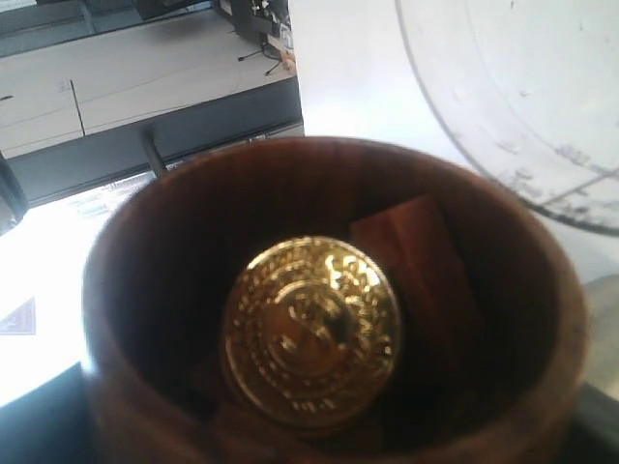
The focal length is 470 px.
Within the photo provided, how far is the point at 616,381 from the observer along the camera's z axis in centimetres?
22.5

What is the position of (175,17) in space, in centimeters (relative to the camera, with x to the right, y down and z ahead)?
(-68.8, -100.0, 248.7)

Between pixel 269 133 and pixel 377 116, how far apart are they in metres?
1.589

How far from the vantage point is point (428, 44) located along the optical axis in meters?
0.101

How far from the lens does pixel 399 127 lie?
38.9cm

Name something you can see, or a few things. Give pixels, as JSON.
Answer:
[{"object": "gold coin", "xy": [310, 331]}, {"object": "reddish-brown block", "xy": [427, 275]}, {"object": "wooden cup", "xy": [136, 320]}]

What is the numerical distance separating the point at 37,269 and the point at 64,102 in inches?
26.73

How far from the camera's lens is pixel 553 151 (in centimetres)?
9.6

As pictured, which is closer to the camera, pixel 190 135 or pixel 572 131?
pixel 572 131

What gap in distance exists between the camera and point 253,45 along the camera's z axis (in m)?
2.106

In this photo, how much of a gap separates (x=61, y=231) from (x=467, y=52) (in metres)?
1.838

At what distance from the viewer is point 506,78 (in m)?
0.105

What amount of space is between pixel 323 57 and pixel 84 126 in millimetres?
1522

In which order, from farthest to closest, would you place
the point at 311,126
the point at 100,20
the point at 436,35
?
1. the point at 100,20
2. the point at 311,126
3. the point at 436,35

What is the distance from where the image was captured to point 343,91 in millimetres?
453

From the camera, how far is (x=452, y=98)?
0.331 ft

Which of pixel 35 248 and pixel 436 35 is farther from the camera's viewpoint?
pixel 35 248

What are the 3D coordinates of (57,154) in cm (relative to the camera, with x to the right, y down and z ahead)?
(-85.4, -19.3, 163.8)
